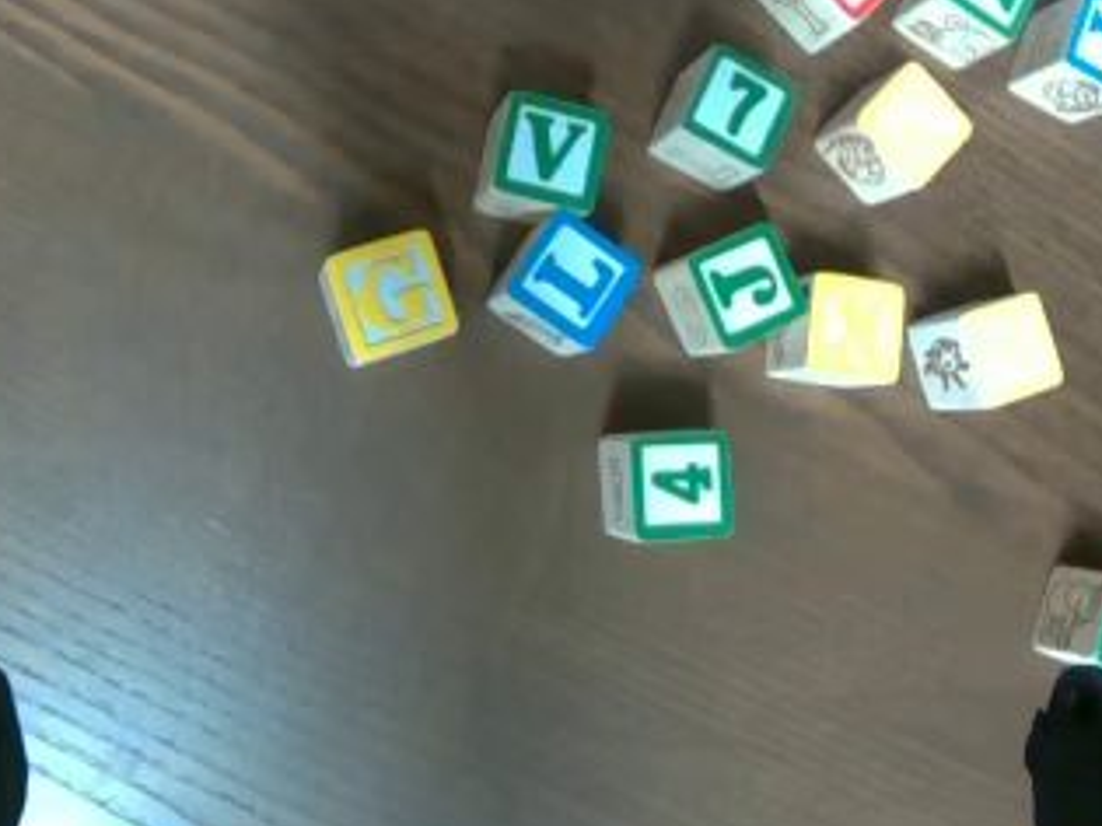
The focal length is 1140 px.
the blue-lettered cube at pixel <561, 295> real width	33 mm
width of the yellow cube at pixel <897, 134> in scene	41 mm
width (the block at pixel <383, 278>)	32 mm
